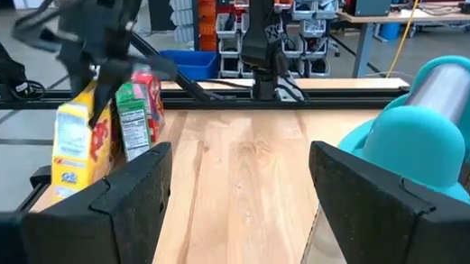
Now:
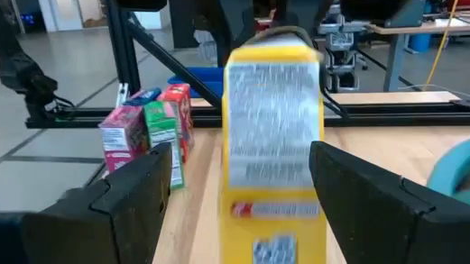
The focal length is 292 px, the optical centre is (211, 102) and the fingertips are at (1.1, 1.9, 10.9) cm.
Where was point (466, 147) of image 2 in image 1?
[368, 126]
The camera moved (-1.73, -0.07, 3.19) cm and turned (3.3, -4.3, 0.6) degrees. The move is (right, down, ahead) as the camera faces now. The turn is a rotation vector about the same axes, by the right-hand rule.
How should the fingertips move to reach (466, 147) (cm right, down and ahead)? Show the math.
In image 1: (368, 126)
Lens distortion: small
Without the rotation = (368, 126) rotated by (-3.3, 4.3, -0.6) degrees = (399, 143)
Parallax in x = 399 - 466 = -67 px
Pixels from centre = 399 - 211 = 188 px
Depth = (focal length × move right - pixels from centre × move ahead) / parallax = (292 × (-1.73) - 188 × 3.19) / (-67) = (-505.16 - 599.72) / (-67) = -1104.88 / (-67) = 16.5 cm
Right of the camera ≈ 14.6 cm
Down from the camera ≈ 2.5 cm
Offset = (right, down, depth) - fingertips = (14.6, 2.5, 16.5) - (1.1, 1.9, 10.9) = (13.5, 0.6, 5.6) cm
Between the fingers? no
